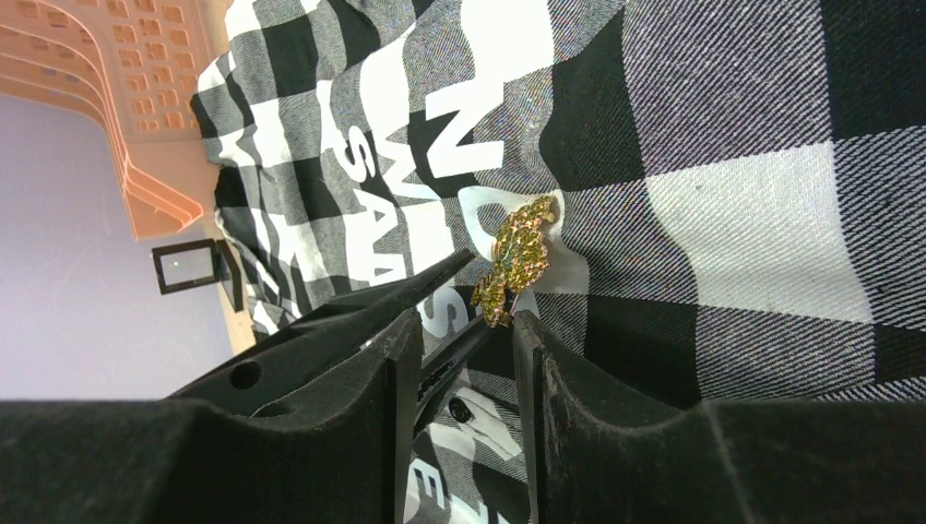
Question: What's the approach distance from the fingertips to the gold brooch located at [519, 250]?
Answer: 1.9 cm

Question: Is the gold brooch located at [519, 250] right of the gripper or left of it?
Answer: right

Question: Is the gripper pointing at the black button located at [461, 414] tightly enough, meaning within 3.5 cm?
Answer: no

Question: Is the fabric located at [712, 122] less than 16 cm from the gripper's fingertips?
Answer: yes

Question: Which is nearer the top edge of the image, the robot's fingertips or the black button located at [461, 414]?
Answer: the robot's fingertips

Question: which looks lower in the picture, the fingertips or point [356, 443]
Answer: point [356, 443]

